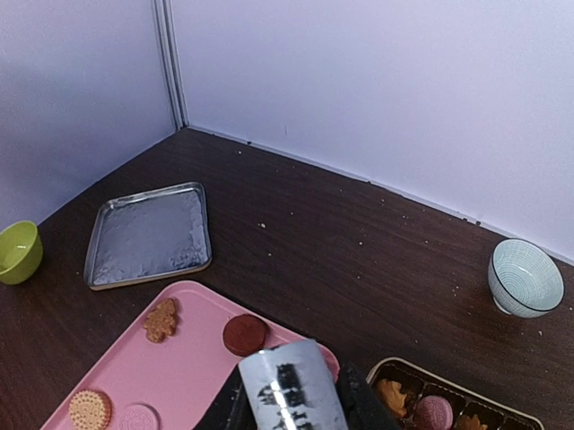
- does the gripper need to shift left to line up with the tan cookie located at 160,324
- yes
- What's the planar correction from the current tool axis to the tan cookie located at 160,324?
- The sideways and vertical offset from the gripper's axis to the tan cookie located at 160,324 is 145 millimeters left and 143 millimeters down.
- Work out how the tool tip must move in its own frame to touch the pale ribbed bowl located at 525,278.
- The fingertips will meet the pale ribbed bowl located at 525,278 after a gripper-frame move of 304 millimeters right, 116 millimeters down and 189 millimeters forward.
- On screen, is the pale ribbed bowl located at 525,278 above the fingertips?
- Yes.
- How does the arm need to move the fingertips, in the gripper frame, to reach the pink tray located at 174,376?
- 119 millimeters left, 168 millimeters down and 109 millimeters forward, gripper frame.
